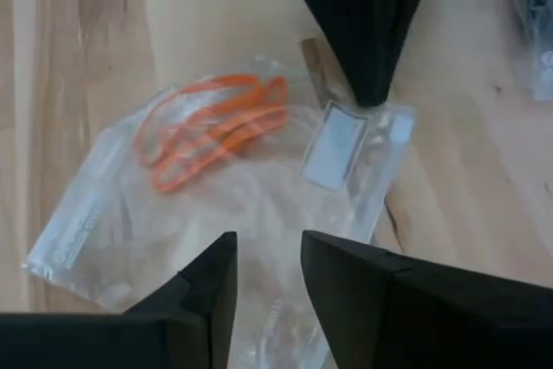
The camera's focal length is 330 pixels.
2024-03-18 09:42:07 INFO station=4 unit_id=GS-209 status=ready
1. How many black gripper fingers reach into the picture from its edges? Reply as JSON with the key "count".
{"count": 3}
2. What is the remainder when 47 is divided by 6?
5
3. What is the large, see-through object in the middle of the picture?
It is a clear plastic bag.
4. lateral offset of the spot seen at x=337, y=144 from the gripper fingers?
right by 4.4 centimeters
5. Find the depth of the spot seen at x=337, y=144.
18.5 centimeters
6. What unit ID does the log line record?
GS-209
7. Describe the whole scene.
A clear plastic bag with orange bands or cord in it lies on a light wooden surface. Black gripper fingers reach in from the top and bottom of the view, and part of another clear item shows at the upper right edge.
